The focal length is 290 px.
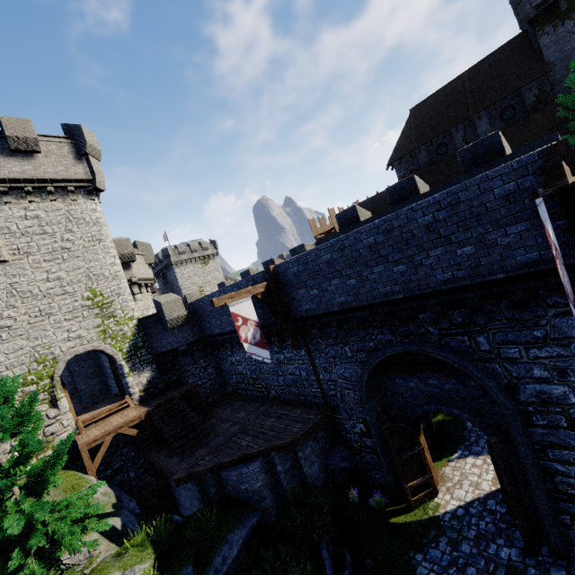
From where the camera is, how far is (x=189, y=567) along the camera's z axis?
8.58m

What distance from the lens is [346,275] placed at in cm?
1050

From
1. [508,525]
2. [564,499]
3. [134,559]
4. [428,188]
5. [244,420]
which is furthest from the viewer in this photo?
[244,420]

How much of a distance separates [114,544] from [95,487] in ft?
8.00

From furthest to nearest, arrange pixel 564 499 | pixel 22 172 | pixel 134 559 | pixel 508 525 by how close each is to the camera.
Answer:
pixel 22 172 → pixel 508 525 → pixel 134 559 → pixel 564 499

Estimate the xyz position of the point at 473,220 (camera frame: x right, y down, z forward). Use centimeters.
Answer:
(476, -172, 737)

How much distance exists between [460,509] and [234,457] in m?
8.73

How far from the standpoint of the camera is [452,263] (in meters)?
7.95

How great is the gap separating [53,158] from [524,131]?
3609 cm

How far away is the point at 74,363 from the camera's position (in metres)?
22.2

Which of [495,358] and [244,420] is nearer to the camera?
[495,358]

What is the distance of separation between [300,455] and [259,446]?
1789 mm

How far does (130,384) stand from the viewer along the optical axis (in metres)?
17.5

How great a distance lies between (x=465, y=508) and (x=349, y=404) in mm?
5303

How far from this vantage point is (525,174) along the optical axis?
21.2ft

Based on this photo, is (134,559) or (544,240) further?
(134,559)

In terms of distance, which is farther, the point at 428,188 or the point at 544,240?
the point at 428,188

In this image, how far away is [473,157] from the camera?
413 inches

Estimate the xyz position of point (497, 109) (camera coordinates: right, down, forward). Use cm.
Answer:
(2020, -1717, 2769)

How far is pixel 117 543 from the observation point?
34.9 ft

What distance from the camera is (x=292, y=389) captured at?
50.0 feet

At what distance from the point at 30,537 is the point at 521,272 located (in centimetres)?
1434

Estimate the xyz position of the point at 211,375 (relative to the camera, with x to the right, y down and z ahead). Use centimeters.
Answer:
(-535, 623, 2025)
